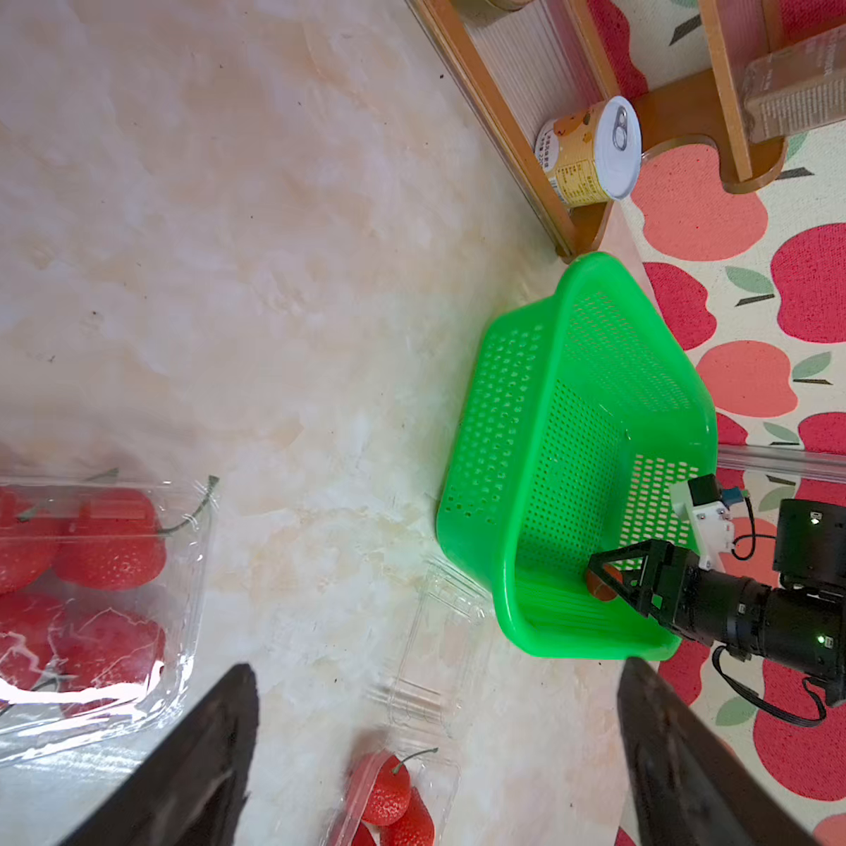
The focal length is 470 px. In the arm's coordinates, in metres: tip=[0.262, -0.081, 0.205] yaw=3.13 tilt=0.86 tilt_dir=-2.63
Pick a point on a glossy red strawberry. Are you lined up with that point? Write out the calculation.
Glossy red strawberry: at (113, 644)
Going straight down, the gripper lands at: (150, 503)
Gap right in the picture ≈ -0.025 m
Gap up in the picture ≈ -0.042 m
Picture right, in the arm's axes = (cos(yaw), sin(yaw)) = (cos(3.13), sin(3.13)) = (-1.000, 0.012)
Picture up, in the arm's axes = (-sin(yaw), cos(yaw)) = (-0.012, -1.000)
Move = gap right × picture right + gap up × picture up = -0.025 × (-1.000, 0.012) + (-0.042) × (-0.012, -1.000) = (0.026, 0.042) m
Target = tip + move = (0.262, -0.081) + (0.026, 0.042) = (0.288, -0.039) m
Distance to move = √(0.026² + 0.042²) = 0.049 m
Lined up (within 0.02 m)? 0.049 ≥ 0.02, so no
